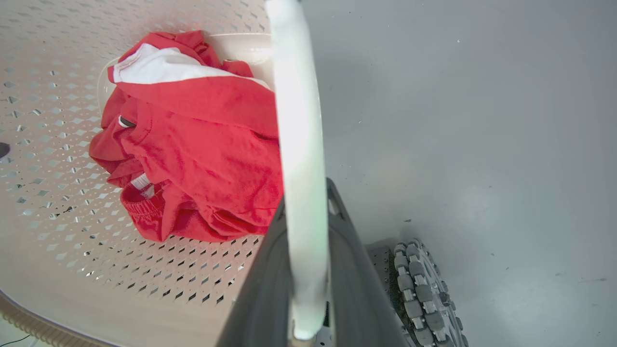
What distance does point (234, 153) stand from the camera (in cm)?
21.4

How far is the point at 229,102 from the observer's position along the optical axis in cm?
20.3
